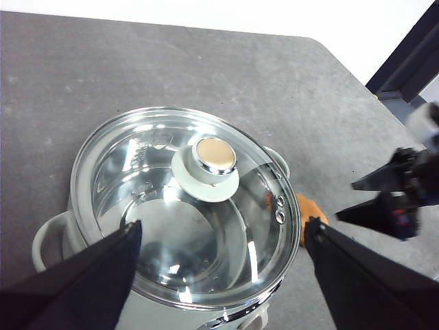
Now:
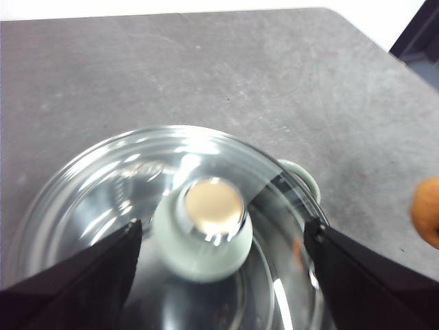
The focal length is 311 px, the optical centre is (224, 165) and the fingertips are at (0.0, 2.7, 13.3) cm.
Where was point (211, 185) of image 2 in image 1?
[215, 141]
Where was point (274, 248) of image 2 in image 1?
[248, 210]
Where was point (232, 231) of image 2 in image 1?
[225, 170]
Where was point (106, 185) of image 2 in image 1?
[129, 147]
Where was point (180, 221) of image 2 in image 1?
[193, 161]
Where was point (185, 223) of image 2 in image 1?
[197, 161]
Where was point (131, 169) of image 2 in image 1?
[148, 137]
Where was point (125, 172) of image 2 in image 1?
[143, 138]
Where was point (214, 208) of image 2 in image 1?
[216, 155]
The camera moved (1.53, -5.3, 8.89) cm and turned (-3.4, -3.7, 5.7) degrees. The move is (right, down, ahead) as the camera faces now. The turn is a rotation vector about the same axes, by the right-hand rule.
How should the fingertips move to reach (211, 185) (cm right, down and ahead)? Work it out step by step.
Match in image 1: (215, 141)
Lens distortion: small
Corrected for the turn = (215, 141) rotated by (3.4, 3.7, -5.7) degrees = (232, 122)
Disparity in y = 122 - 185 = -63 px
Pixels from centre = 122 - 165 = -43 px
Depth = (focal length * move down - pixels from centre * move ahead) / disparity = (311 * (-5.3) - (-43) * 8.89) / (-63) = (-1648.3 - (-382.27)) / (-63) = -1266.03 / (-63) = 20.1 cm
Right of the camera = (x - centre x) * depth / focal length = (211 - 224) * 20.1 / 311 = -0.8 cm
Down from the camera = (y - centre y) * depth / focal length = (185 - 165) * 20.1 / 311 = 1.3 cm
Offset = (right, down, depth) - fingertips = (-0.8, 1.3, 20.1) - (0.0, 2.7, 13.3) = (-0.8, -1.4, 6.8) cm
Would the fingertips close on that exact spot? no
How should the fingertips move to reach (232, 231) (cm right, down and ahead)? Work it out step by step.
Match in image 1: (225, 170)
Lens distortion: small
Corrected for the turn = (225, 170) rotated by (3.4, 3.7, -5.7) degrees = (245, 150)
Disparity in y = 150 - 231 = -81 px
Pixels from centre = 150 - 165 = -15 px
Depth = (focal length * move down - pixels from centre * move ahead) / disparity = (311 * (-5.3) - (-15) * 8.89) / (-81) = (-1648.3 - (-133.35)) / (-81) = -1514.95 / (-81) = 18.7 cm
Right of the camera = (x - centre x) * depth / focal length = (232 - 224) * 18.7 / 311 = 0.5 cm
Down from the camera = (y - centre y) * depth / focal length = (231 - 165) * 18.7 / 311 = 4.0 cm
Offset = (right, down, depth) - fingertips = (0.5, 4.0, 18.7) - (0.0, 2.7, 13.3) = (0.5, 1.3, 5.4) cm
Would the fingertips close on that exact spot? no
